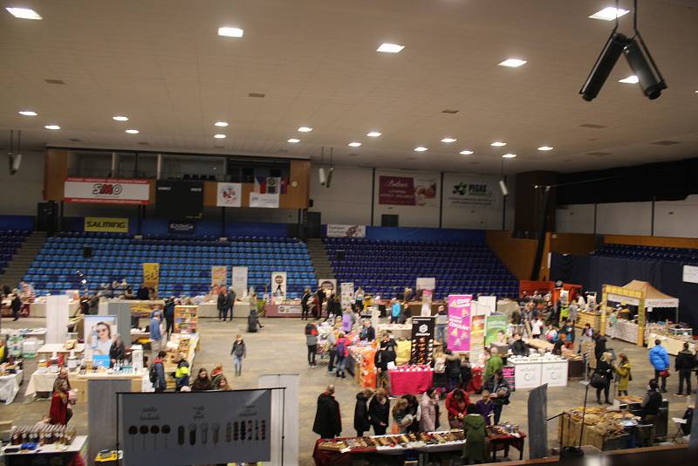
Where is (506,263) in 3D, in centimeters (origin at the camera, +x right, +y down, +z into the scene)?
(820, 161, 2973)

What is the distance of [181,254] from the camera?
83.0ft

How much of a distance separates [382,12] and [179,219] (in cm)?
2140

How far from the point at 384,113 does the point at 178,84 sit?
16.2ft

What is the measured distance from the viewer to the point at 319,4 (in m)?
7.02

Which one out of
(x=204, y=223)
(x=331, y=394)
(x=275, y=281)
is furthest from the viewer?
(x=204, y=223)

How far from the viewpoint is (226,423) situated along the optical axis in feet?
18.9

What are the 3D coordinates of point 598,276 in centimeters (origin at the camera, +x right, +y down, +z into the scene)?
(1075, 186, 2466)

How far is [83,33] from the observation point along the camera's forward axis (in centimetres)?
845

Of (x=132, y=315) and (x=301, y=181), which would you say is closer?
(x=132, y=315)

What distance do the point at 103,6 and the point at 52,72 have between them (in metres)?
4.50

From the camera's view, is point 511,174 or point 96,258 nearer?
point 96,258

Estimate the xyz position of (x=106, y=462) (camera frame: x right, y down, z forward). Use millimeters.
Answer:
(-3156, 2986, 7418)

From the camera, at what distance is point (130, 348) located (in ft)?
43.5

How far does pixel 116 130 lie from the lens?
19.4 metres

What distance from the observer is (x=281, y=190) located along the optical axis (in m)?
25.1

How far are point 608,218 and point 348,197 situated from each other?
13102 millimetres

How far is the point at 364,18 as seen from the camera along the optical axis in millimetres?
7457

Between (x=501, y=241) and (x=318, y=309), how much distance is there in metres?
12.9

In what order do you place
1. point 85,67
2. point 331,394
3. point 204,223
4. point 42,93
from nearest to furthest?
point 331,394, point 85,67, point 42,93, point 204,223

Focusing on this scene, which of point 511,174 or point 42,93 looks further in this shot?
point 511,174

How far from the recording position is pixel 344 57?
923 centimetres

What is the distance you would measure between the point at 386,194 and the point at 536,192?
771 centimetres
